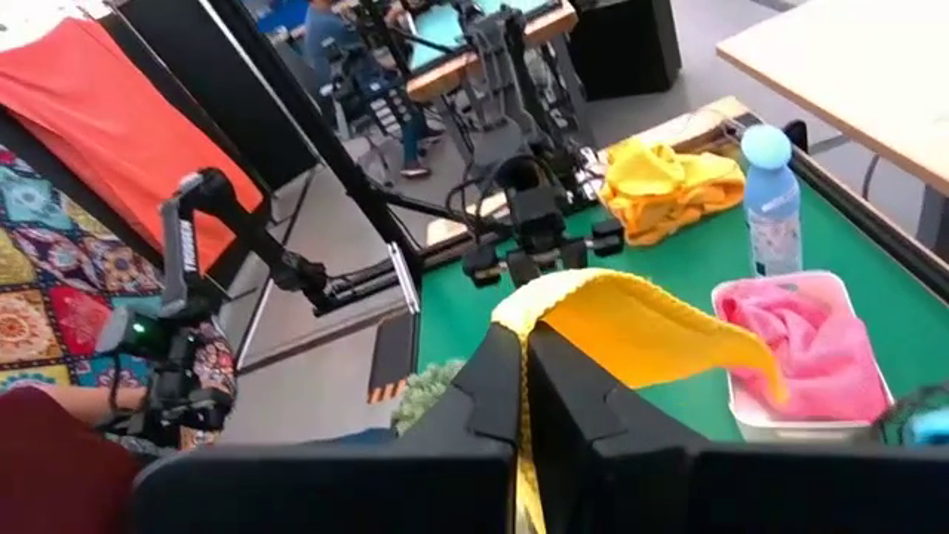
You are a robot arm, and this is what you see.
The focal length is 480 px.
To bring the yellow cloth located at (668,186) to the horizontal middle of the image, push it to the left.
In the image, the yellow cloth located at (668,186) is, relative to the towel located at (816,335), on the left.
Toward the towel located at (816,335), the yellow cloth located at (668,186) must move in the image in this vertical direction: down.
